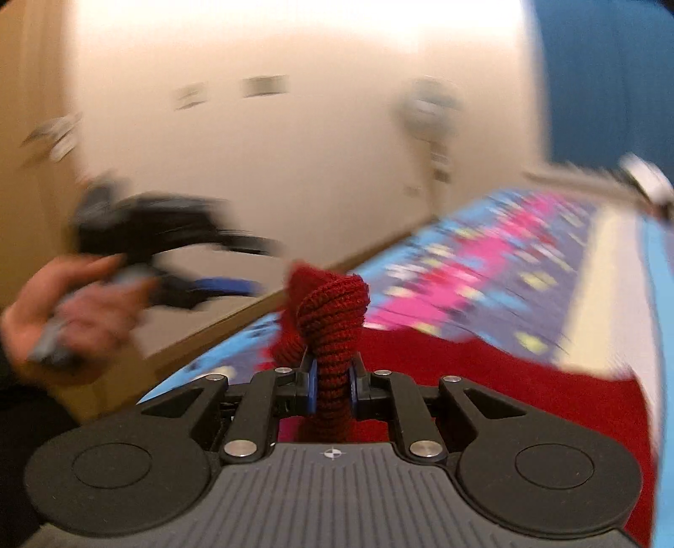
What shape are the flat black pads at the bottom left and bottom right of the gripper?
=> Round
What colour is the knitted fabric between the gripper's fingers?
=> Red
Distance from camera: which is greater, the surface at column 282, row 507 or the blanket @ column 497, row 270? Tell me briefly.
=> The blanket @ column 497, row 270 is farther.
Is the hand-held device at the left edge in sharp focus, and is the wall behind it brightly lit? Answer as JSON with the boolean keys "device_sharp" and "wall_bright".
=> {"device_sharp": false, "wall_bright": true}
